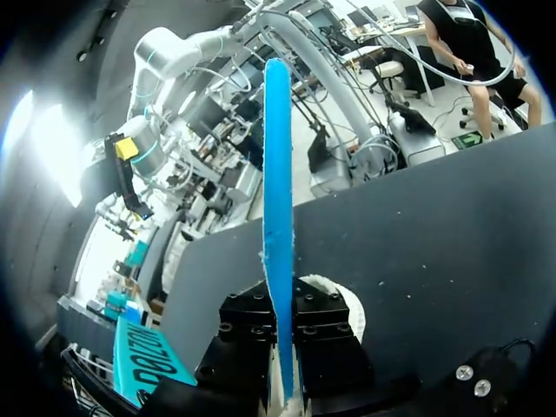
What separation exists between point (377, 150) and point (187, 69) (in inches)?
36.69

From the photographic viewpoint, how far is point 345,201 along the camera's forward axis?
23.7 cm

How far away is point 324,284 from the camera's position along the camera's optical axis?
0.452 ft

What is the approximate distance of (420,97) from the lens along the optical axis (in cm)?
120.4

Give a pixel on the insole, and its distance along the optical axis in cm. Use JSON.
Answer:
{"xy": [278, 200], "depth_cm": 7.2}

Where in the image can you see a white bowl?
(352, 304)

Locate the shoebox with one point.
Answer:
(143, 369)

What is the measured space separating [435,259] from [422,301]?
41 mm

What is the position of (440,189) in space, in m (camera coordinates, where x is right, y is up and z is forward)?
(0.172, 0.027, 0.146)

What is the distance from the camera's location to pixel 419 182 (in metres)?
0.171

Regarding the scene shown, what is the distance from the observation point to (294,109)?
3151 millimetres

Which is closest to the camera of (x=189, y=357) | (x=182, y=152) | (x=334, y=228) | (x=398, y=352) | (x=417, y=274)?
(x=398, y=352)

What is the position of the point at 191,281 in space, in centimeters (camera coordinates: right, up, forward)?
(-24.5, -17.8, 42.2)

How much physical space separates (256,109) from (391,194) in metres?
4.387

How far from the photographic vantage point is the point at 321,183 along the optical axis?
986mm

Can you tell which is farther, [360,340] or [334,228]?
[334,228]

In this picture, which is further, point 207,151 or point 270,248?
point 207,151

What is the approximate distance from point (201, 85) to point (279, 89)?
19.035 ft

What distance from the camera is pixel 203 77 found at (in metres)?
3.779

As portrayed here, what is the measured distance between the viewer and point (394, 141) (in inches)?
33.27
